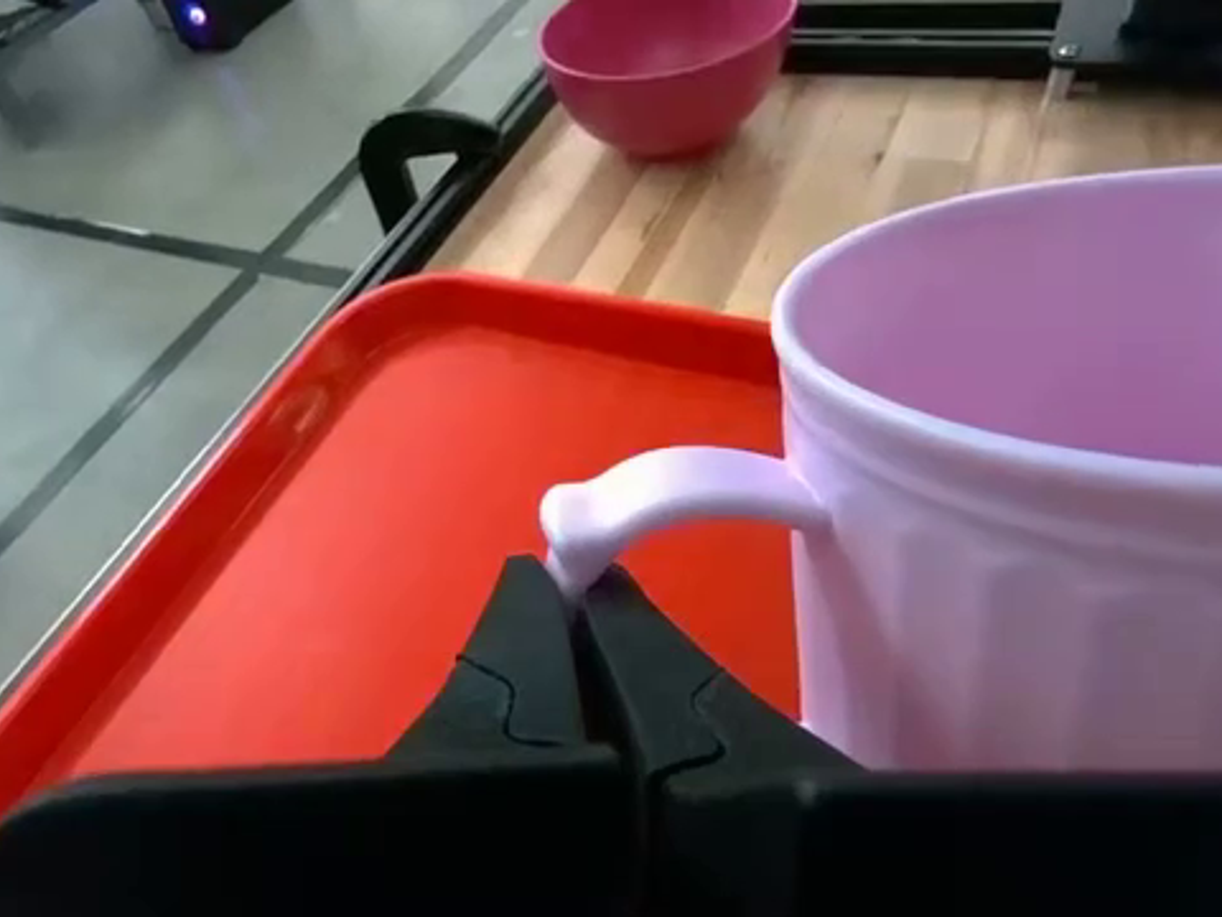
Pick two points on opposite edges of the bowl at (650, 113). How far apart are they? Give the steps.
Real span ≈ 12.5 cm
Opposite edges: (551, 80), (772, 80)
Span in the image = 772 - 551 = 221 px
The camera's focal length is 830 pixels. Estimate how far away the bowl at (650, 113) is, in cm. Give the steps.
Depth = focal length × real span / span in the image = 830 × 12.5 / 221 = 46.9 cm
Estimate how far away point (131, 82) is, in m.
2.993
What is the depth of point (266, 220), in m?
2.207
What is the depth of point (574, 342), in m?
0.423
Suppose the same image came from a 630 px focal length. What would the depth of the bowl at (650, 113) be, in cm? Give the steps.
Depth = focal length × real span / span in the image = 630 × 12.5 / 221 = 35.6 cm
